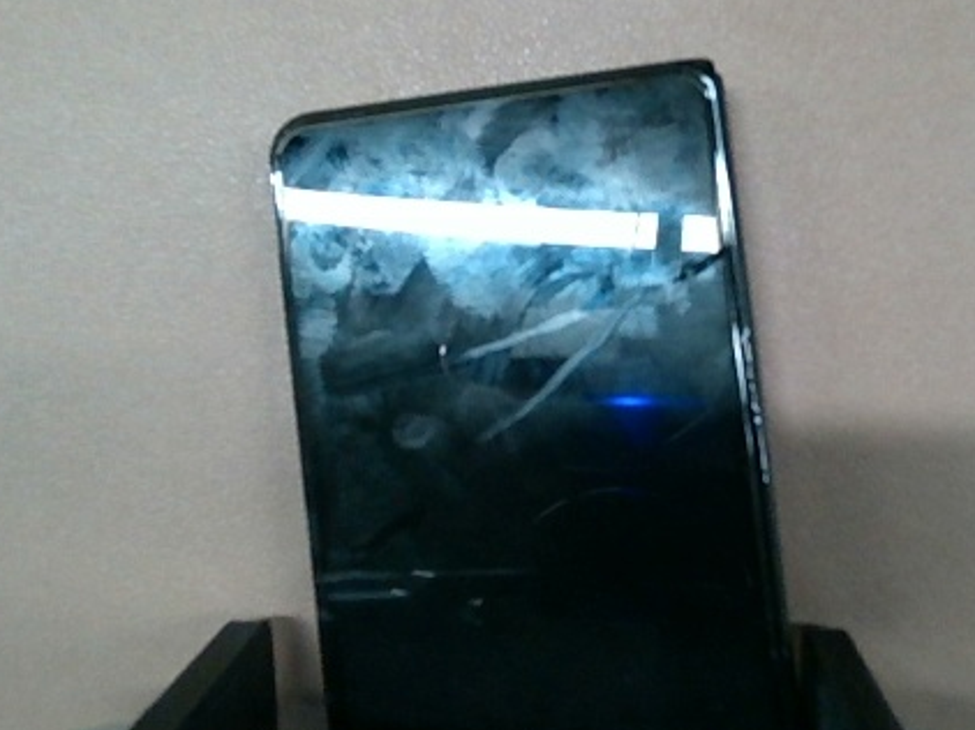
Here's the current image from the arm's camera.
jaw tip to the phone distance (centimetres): 5
